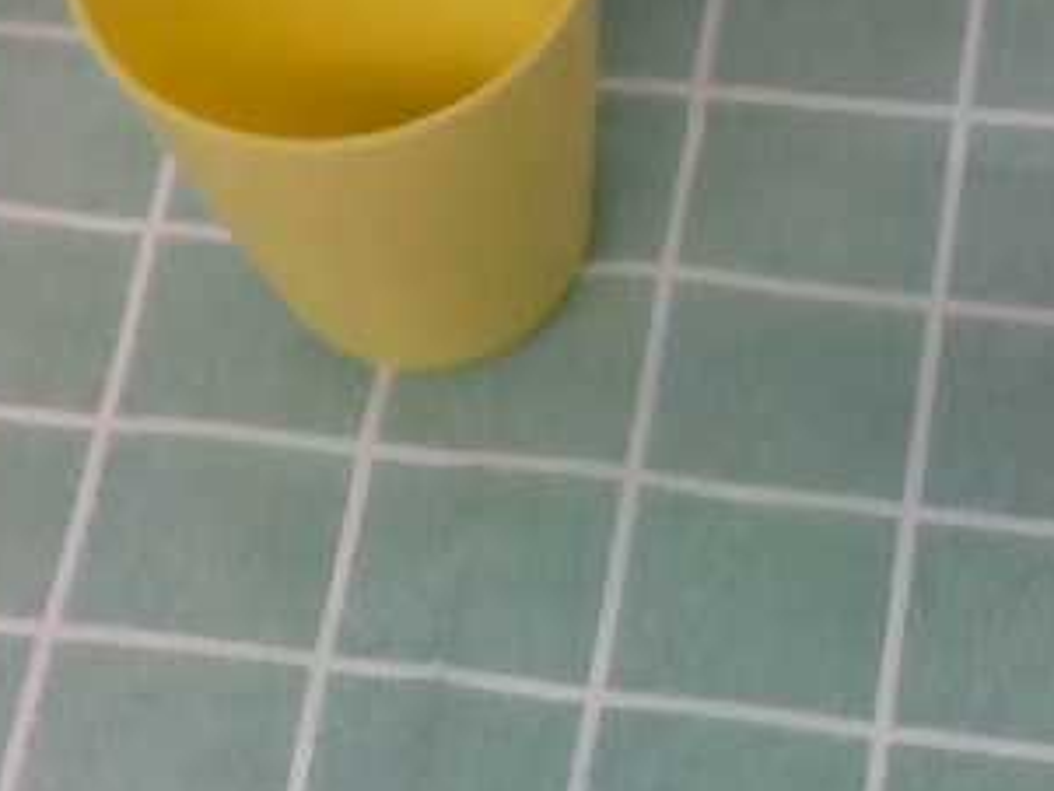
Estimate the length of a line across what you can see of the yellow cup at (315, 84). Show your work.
Physical size ≈ 7.1 cm
Endpoints: (124, 84), (597, 84)
Size in pixels = 597 - 124 = 473 px
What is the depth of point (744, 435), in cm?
37.3
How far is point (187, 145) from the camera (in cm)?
30.3
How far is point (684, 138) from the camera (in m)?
0.394
